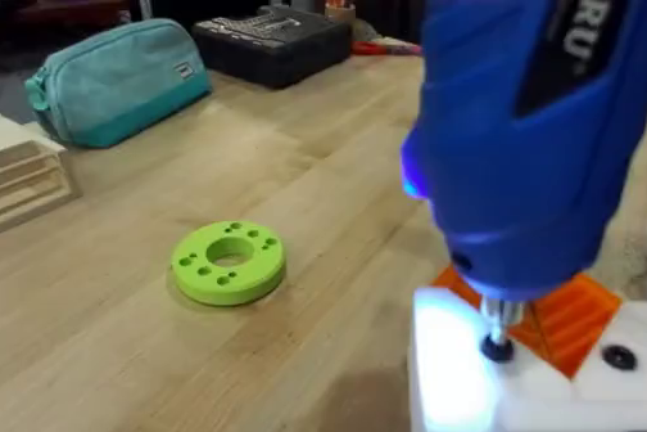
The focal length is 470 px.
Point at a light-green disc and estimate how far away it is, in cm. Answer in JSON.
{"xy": [240, 243], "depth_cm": 40.2}
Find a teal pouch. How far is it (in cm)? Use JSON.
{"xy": [123, 77], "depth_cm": 53.6}
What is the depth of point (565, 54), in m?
0.102
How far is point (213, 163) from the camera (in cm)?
52.4
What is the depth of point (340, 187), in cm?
51.9
